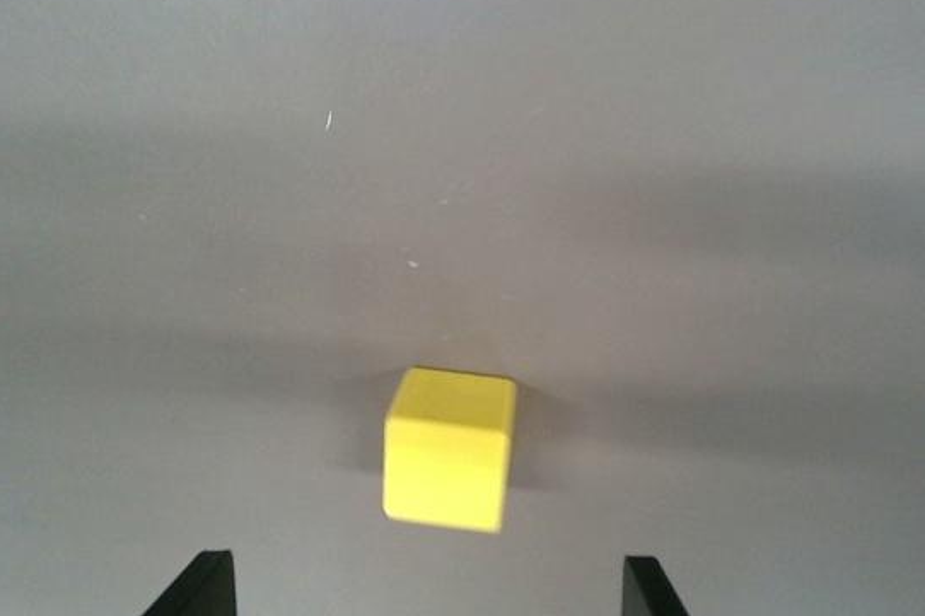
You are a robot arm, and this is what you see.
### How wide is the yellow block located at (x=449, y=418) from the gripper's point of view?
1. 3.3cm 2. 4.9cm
2

